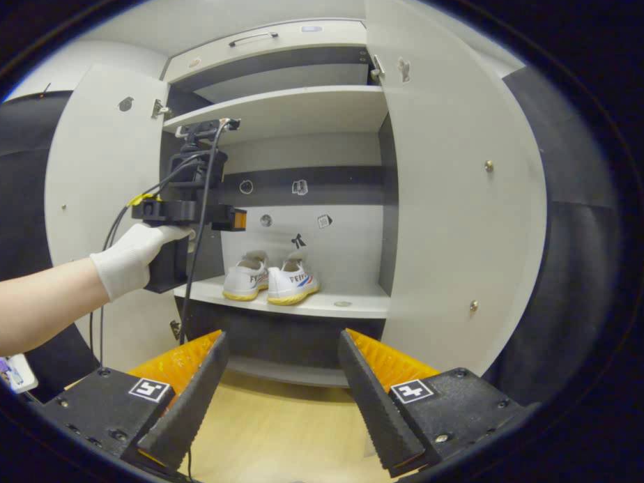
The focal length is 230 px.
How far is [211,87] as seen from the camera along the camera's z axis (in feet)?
1.356

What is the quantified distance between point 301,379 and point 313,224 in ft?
1.473

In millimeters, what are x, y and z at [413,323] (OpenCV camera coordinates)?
(117, 111, 240)

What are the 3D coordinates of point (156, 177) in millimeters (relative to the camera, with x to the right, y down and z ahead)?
(-341, -162, 356)

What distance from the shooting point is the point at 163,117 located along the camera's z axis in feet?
1.096

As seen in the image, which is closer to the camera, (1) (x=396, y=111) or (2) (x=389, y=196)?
(1) (x=396, y=111)

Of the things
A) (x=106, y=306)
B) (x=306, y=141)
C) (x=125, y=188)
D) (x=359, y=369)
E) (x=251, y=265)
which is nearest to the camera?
(x=359, y=369)

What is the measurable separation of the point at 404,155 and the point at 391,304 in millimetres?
263

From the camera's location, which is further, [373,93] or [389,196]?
[389,196]

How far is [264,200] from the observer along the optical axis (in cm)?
61.2

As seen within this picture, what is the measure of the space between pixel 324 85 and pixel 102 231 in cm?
68.0

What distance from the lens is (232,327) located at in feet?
1.957

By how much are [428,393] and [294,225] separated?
581 mm

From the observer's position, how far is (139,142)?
0.938 ft

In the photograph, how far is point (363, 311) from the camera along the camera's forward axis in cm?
36.7

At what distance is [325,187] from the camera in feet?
1.919

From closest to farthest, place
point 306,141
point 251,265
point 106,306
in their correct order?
point 106,306, point 251,265, point 306,141

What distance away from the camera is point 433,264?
213 millimetres

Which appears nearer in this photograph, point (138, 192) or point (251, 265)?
point (138, 192)

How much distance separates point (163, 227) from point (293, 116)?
39.9 cm

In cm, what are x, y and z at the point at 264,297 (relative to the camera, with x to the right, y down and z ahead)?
(-11.0, 12.6, 41.1)

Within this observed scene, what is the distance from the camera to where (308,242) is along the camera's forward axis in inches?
24.54

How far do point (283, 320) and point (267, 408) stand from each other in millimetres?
329
